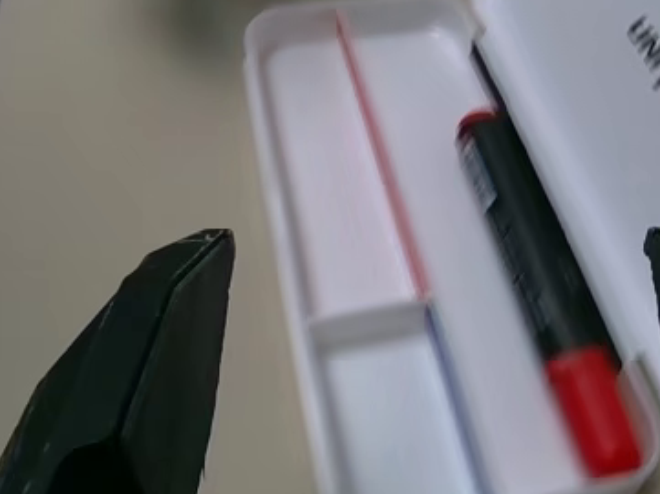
### Not the length, the width: how wide is the marker located at [554, 297]?
19mm

### Before I go further, how long is the marker located at [554, 297]?
A. 116mm B. 25mm C. 54mm D. 12mm
A.

### From where this photo was taken, how far away is the marker located at [554, 297]?
A. 198mm B. 107mm
A.

